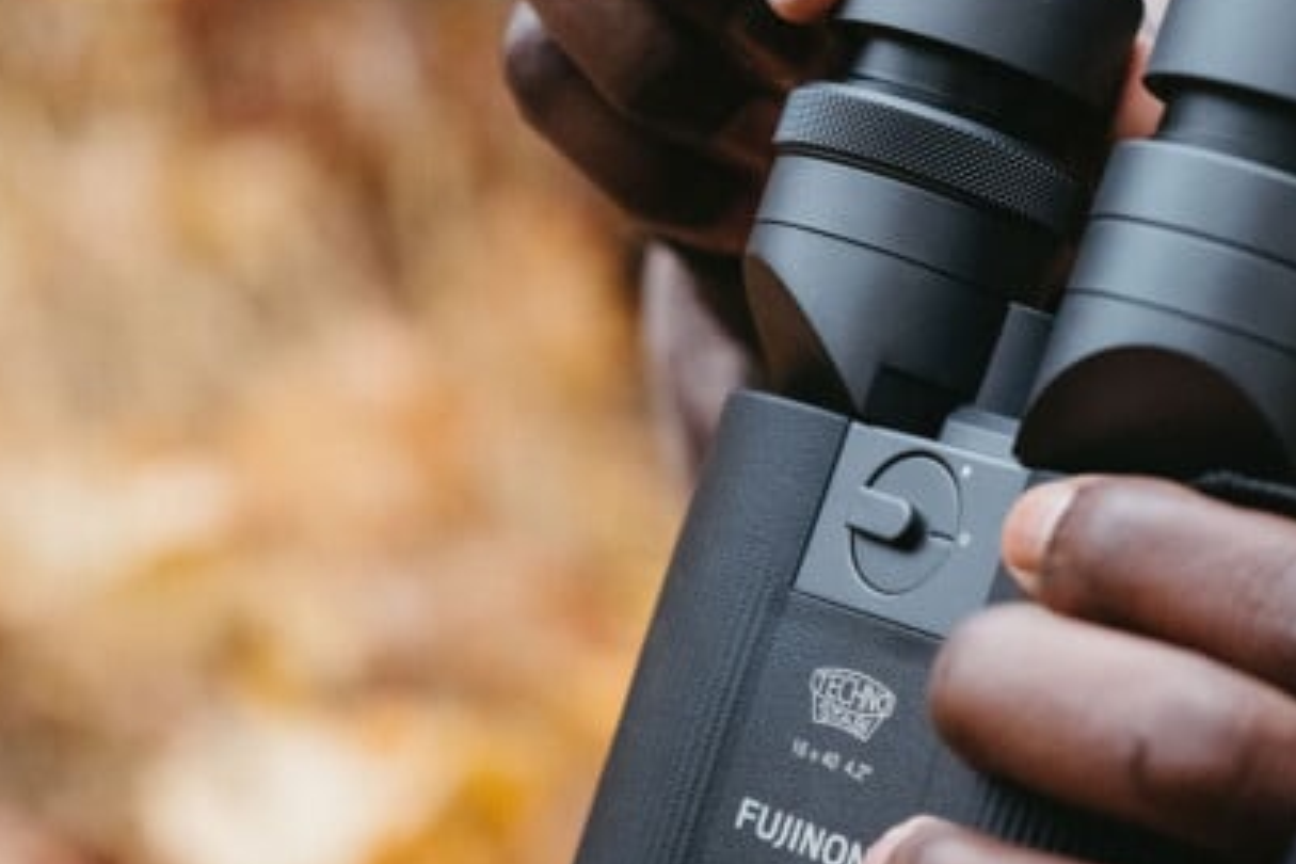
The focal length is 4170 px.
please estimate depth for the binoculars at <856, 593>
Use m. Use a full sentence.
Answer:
Looking through the camera, the binoculars at <856, 593> is about 0.525 meters away.
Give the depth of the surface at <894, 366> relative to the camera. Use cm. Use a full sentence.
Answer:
Measured from the camera, the surface at <894, 366> is 53.6 centimeters away.
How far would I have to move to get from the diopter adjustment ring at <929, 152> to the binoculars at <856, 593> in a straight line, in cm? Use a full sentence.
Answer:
The diopter adjustment ring at <929, 152> and the binoculars at <856, 593> sit about 5.8 centimeters from each other.
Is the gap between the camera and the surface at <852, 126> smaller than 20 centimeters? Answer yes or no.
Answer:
no
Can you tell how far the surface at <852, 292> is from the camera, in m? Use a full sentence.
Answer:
The surface at <852, 292> lies at roughly 0.534 meters from the camera.
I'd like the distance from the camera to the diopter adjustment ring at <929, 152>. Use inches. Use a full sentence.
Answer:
The diopter adjustment ring at <929, 152> appears at a camera distance of 20.9 inches.
